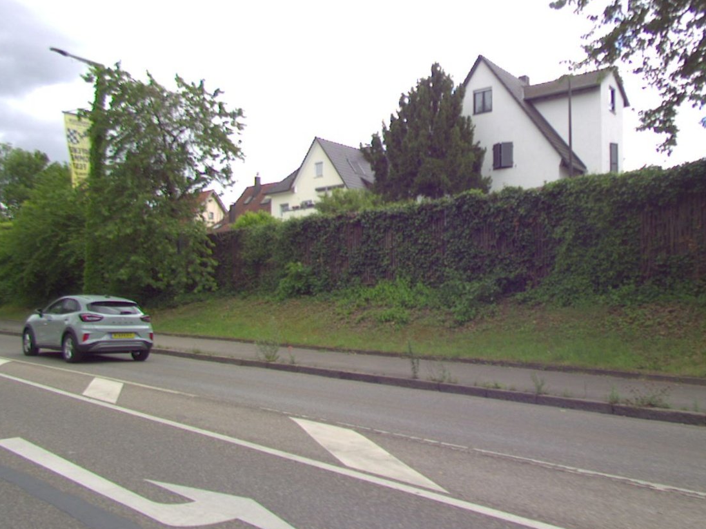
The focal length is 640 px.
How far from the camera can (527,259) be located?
17.1 metres

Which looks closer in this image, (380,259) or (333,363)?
(333,363)

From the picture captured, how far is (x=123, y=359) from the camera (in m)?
14.4

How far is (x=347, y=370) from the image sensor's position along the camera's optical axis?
13.3m

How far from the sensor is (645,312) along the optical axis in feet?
44.2

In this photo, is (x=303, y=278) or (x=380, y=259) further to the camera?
(x=303, y=278)

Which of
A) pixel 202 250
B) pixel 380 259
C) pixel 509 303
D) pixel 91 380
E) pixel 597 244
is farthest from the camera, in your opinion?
pixel 202 250

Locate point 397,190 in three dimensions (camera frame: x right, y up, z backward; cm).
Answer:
(223, 349, -3115)

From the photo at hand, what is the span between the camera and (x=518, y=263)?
17290mm

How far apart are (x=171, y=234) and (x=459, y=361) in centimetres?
1466

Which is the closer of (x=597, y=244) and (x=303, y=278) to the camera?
(x=597, y=244)

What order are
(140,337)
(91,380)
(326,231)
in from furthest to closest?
(326,231) → (140,337) → (91,380)

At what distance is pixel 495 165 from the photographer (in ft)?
106

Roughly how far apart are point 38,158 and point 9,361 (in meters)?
57.1

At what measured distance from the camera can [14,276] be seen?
3684cm

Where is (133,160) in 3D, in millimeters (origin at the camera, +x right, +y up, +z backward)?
(-8360, 3884, -26228)

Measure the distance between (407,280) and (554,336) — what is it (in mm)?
6796

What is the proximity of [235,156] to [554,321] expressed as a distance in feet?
52.7

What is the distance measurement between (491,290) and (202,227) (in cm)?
1305

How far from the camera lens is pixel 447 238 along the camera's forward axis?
1927cm

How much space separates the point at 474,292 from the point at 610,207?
4.58m

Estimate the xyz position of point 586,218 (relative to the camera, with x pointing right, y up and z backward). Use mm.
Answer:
(5868, 1128, -15604)

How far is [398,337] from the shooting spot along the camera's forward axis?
17007 millimetres
